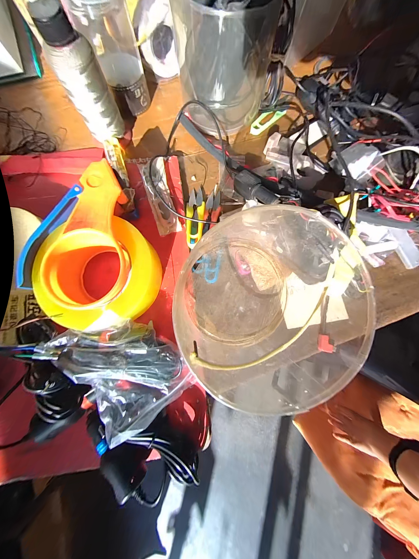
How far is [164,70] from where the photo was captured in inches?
11.63

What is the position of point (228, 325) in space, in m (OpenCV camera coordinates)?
(0.023, 0.056, 0.232)

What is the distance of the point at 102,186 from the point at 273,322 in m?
0.248

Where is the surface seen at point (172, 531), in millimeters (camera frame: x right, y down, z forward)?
(-177, 1202, 895)

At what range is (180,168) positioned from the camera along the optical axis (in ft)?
0.919

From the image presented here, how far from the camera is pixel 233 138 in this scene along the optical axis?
0.295 meters

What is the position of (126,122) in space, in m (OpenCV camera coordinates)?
(-0.129, -0.245, 0.293)

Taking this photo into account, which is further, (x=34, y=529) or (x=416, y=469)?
(x=34, y=529)

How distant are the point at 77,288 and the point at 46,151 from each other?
0.228 meters

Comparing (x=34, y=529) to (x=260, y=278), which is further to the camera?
(x=34, y=529)

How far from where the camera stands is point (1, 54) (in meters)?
0.269

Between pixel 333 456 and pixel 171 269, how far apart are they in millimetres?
712

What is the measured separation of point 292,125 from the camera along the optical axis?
11.90 inches

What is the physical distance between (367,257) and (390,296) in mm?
60

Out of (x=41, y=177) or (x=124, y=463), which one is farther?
(x=41, y=177)

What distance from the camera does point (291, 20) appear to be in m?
0.239

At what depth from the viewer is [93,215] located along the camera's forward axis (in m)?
0.190

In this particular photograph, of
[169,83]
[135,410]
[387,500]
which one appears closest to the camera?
[135,410]

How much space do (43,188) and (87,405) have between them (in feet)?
0.930

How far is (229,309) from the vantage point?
23.4 centimetres

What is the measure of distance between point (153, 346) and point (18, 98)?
438 mm

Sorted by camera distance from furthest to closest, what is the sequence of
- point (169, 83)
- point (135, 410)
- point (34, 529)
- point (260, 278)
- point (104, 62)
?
point (34, 529), point (169, 83), point (104, 62), point (260, 278), point (135, 410)

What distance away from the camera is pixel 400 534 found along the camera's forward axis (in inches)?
18.84
